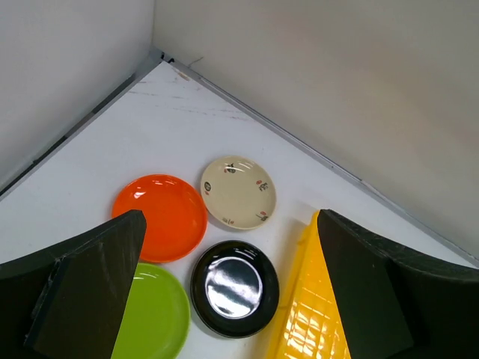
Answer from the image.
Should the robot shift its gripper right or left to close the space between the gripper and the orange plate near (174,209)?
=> Left
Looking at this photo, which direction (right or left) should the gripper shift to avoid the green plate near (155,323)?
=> Right
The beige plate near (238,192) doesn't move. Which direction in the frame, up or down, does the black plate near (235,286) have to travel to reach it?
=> Up
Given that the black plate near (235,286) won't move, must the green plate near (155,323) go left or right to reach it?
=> Right
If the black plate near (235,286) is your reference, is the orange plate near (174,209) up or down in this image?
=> Up
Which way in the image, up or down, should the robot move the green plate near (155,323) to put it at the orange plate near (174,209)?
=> Up
